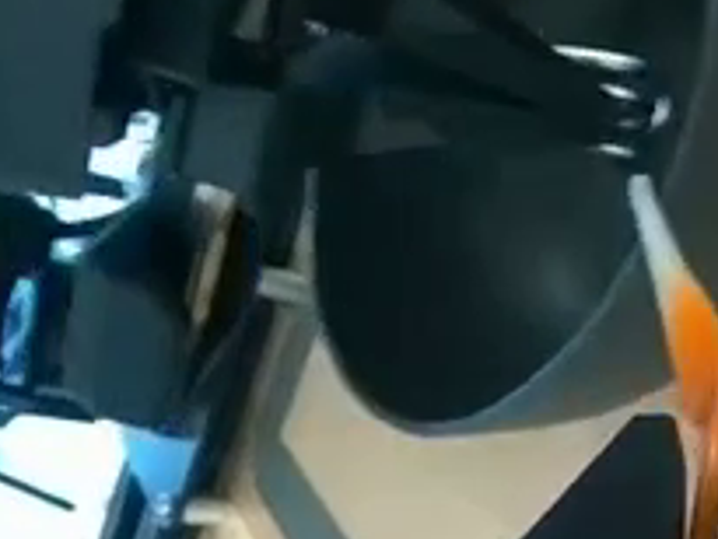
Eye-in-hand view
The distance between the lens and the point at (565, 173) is 30.5 centimeters.
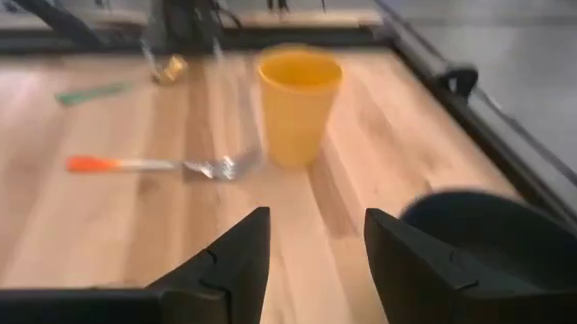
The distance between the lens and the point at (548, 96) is 230.4 centimeters.
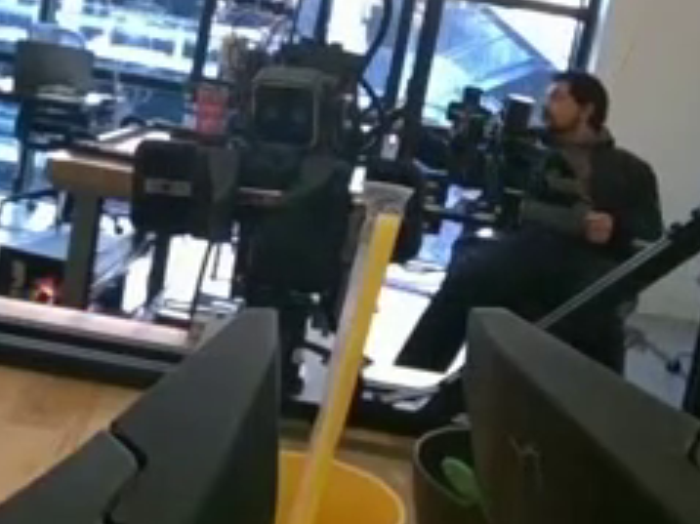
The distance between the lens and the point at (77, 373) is 77.8 centimeters.
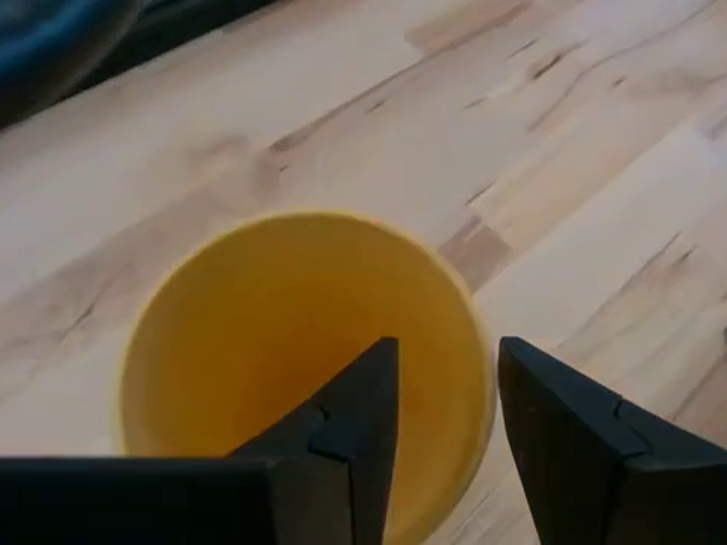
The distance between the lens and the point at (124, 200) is 25.6 centimeters.
